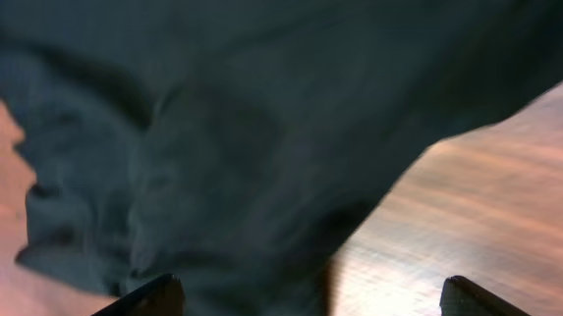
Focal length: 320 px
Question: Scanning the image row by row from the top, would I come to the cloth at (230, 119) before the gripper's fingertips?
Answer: Yes.

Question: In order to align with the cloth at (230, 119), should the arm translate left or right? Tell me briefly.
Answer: Measured against the claw, the cloth at (230, 119) lies left.

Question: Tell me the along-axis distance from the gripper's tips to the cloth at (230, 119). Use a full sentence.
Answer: In the gripper's forward direction, the gap from the tips to the cloth at (230, 119) measures 131 mm.

